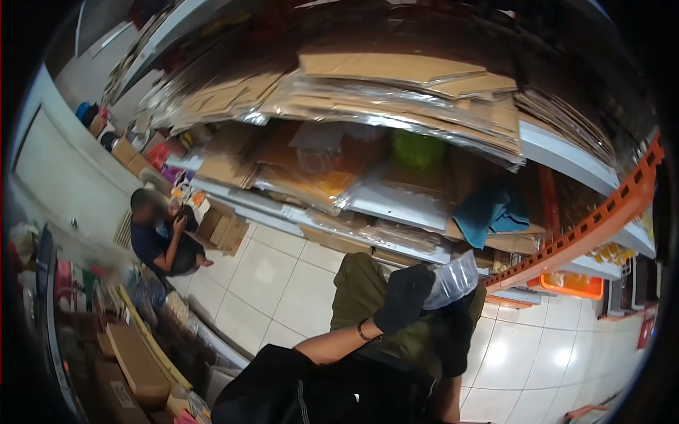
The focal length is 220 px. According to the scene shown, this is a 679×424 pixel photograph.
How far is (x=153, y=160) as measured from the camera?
202.2 centimetres

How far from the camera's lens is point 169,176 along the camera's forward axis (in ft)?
6.584

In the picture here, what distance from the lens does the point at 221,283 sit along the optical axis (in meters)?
1.308

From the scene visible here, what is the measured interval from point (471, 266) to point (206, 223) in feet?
5.418

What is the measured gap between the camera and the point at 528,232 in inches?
15.21

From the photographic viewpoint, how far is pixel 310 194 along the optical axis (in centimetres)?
61.2

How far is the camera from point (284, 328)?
1.094 metres

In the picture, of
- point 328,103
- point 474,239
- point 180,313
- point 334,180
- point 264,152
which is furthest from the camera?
point 180,313

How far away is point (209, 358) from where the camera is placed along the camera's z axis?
84.1 cm

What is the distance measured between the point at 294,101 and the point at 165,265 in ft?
5.159

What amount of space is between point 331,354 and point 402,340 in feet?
0.802

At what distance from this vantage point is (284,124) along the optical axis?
68.6cm

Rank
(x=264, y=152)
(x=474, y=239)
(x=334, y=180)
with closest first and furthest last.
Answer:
(x=474, y=239)
(x=334, y=180)
(x=264, y=152)

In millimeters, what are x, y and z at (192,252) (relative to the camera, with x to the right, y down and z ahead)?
(-1113, 291, 1350)

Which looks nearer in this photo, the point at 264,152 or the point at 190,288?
the point at 264,152

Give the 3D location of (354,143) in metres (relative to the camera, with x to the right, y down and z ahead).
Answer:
(0.043, -0.202, 0.595)

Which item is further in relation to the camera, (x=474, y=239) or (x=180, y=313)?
(x=180, y=313)

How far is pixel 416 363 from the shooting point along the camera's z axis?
1.409 ft

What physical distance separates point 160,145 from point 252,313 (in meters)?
2.489

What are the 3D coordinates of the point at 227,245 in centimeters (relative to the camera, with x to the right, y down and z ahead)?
(-72.6, 20.1, 125.8)

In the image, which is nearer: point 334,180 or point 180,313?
point 334,180

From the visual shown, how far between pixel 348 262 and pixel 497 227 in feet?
1.591

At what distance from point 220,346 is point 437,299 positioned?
122.5 cm
